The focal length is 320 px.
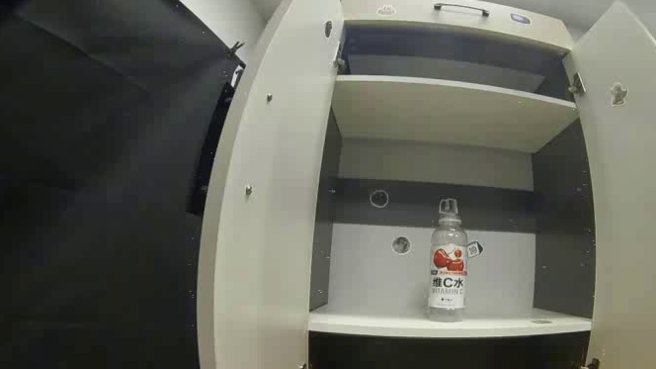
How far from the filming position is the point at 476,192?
27.11 inches

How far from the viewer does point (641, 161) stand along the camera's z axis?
28.9 cm

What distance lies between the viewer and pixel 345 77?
56.0cm

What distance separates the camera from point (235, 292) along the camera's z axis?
0.696ft

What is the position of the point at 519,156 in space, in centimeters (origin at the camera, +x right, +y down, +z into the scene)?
(46.2, -9.9, 69.4)

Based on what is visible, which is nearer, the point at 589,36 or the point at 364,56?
the point at 589,36

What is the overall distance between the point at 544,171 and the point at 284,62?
62.9 cm

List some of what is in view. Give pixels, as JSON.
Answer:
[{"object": "clear bottle", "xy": [449, 262]}]

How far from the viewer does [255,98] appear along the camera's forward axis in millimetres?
248

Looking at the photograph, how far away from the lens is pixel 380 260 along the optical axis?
26.90 inches

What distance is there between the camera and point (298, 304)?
1.213 feet

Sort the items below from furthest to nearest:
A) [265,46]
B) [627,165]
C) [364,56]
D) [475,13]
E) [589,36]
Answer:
1. [364,56]
2. [475,13]
3. [589,36]
4. [627,165]
5. [265,46]

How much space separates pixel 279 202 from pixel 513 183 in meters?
0.61

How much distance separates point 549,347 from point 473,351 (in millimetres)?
177

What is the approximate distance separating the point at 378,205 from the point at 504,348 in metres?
0.48

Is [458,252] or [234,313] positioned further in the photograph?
[458,252]

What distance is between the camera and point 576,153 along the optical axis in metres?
0.48

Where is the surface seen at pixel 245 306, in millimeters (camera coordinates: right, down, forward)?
(-68, 101, 226)
